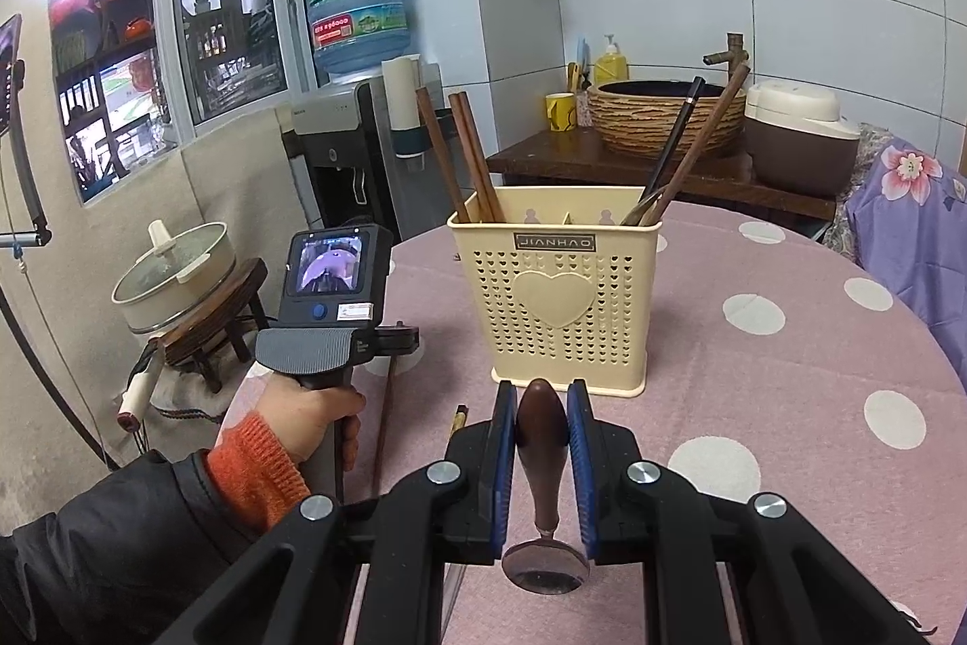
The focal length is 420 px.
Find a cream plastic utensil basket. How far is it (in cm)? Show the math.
Location: (560, 279)
Edge pixels: (467, 277), (651, 294)
Size in pixels = sqrt((651 - 467)^2 + (294 - 277)^2) = 185 px
Actual size ≈ 13.2 cm
Distance from the camera = focal length * actual size / size in pixels = 420 * 13.2 / 185 = 30.0 cm
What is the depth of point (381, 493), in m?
0.273
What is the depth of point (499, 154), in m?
1.006
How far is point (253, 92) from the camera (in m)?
0.888
